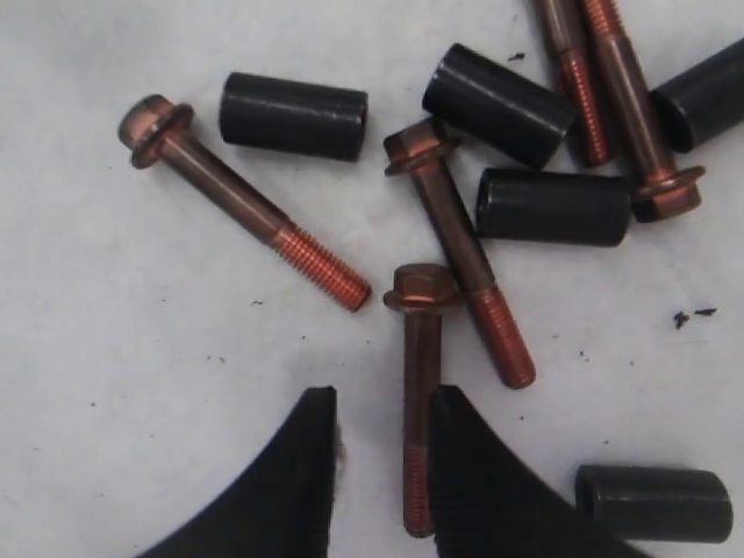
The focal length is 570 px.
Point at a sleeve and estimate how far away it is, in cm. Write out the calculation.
Pixel: (293, 113)
Endpoints: (220, 105), (366, 128)
Apparent span = √((366 - 220)² + (128 - 105)²) = 148 px
Real span ≈ 3.5 cm
Distance from the camera = focal length · real span / apparent span = 570 · 3.5 / 148 = 13.5 cm
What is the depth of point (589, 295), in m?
0.165
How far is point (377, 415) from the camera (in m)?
0.170
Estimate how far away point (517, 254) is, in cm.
16.3
